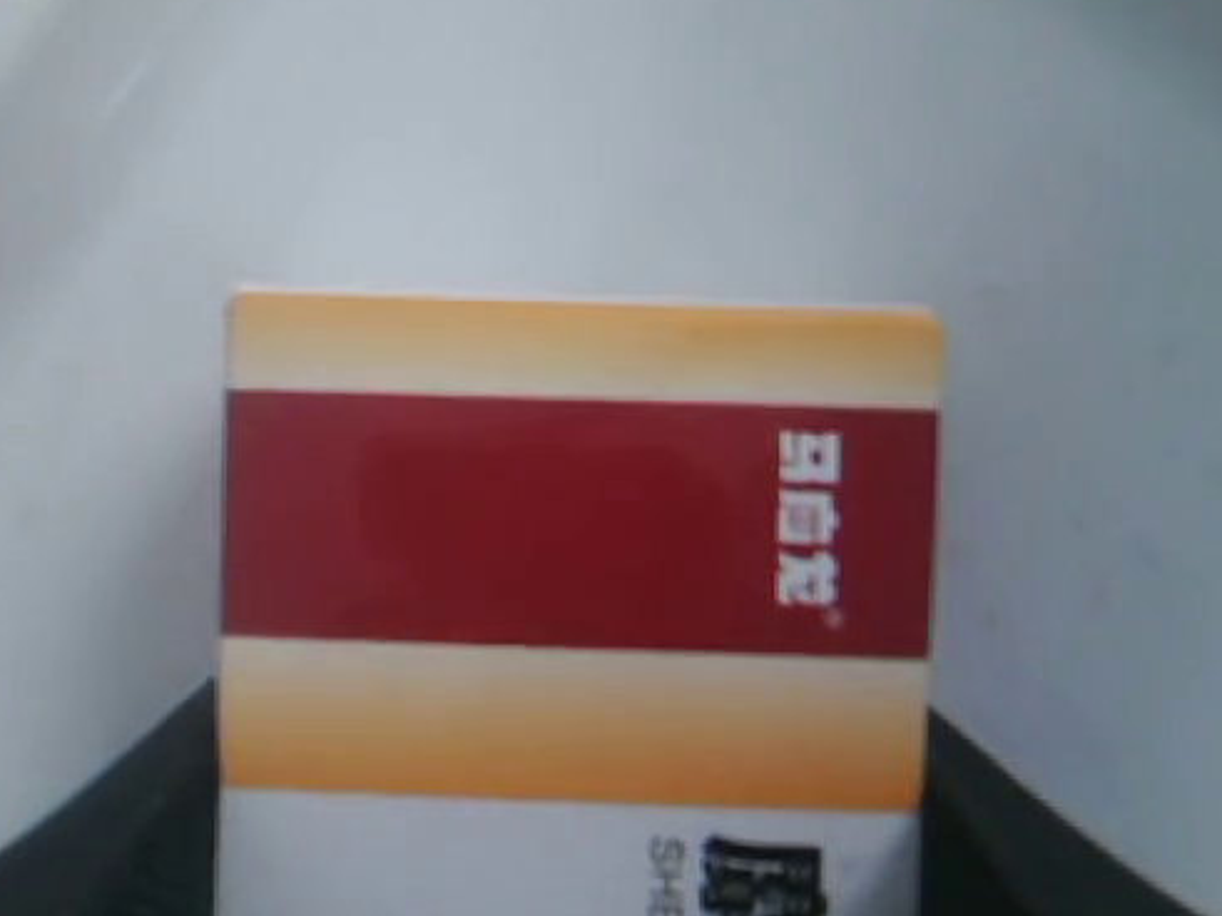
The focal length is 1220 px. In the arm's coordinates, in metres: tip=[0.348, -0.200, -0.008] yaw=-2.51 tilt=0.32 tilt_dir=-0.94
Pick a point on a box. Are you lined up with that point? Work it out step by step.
Box: pixel (578, 548)
Where the gripper would land: (577, 771)
Offset right in the picture ≈ 0.001 m
Offset up in the picture ≈ 0.024 m
Picture right, in the arm's axes = (cos(yaw), sin(yaw)) = (cos(-2.51), sin(-2.51)) = (-0.807, -0.590)
Picture up, in the arm's axes = (-sin(yaw), cos(yaw)) = (0.590, -0.807)
Move = offset right * picture right + offset up * picture up = 0.001 * (-0.807, -0.590) + 0.024 * (0.590, -0.807) = (0.013, -0.020) m
Target = tip + move = (0.348, -0.200) + (0.013, -0.020) = (0.361, -0.220) m
Distance to move = sqrt(0.013^2 + (-0.020)^2) = 0.024 m
Lined up (within 0.02 m)? 0.024 >= 0.02, so no
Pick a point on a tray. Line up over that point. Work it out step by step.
Tray: pixel (638, 105)
Where the gripper would land: (577, 771)
Offset right in the picture ≈ 0.007 m
Offset up in the picture ≈ 0.068 m
Picture right, in the arm's axes = (cos(yaw), sin(yaw)) = (cos(-2.51), sin(-2.51)) = (-0.807, -0.590)
Picture up, in the arm's axes = (-sin(yaw), cos(yaw)) = (0.590, -0.807)
Move = offset right * picture right + offset up * picture up = 0.007 * (-0.807, -0.590) + 0.068 * (0.590, -0.807) = (0.034, -0.059) m
Target = tip + move = (0.348, -0.200) + (0.034, -0.059) = (0.382, -0.259) m
Distance to move = sqrt(0.034^2 + (-0.059)^2) = 0.068 m
Lined up already (within 0.02 m)? 0.068 >= 0.02, so no
